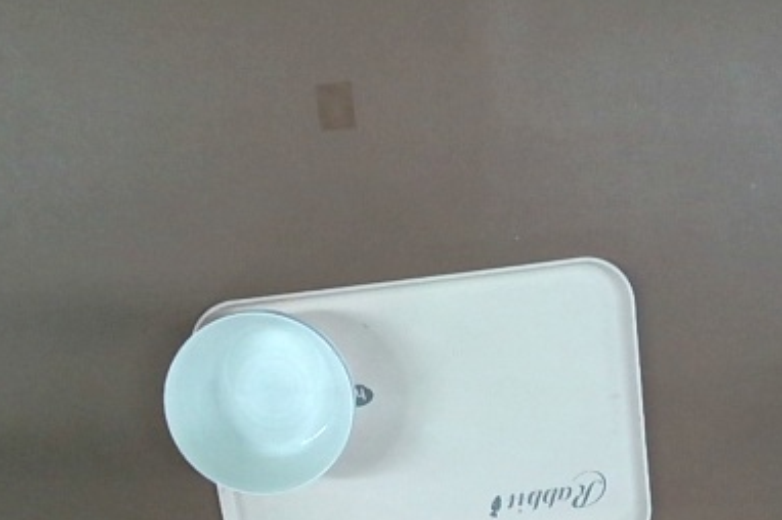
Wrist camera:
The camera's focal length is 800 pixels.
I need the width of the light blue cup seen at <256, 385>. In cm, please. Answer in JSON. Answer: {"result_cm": 12.1}
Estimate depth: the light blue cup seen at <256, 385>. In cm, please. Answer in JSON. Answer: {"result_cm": 54.3}
